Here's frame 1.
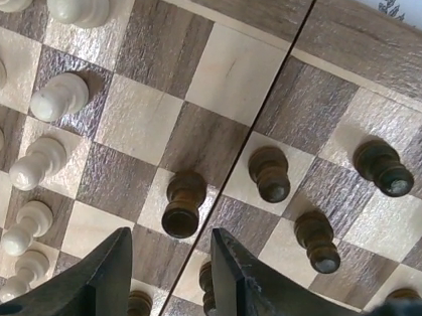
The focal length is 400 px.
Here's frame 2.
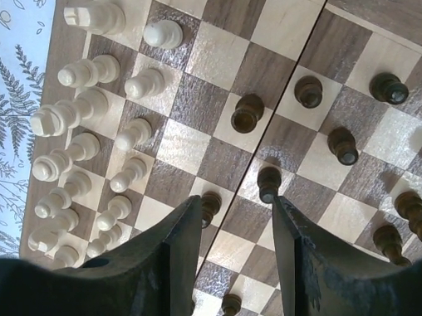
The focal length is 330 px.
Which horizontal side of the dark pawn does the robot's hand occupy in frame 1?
left
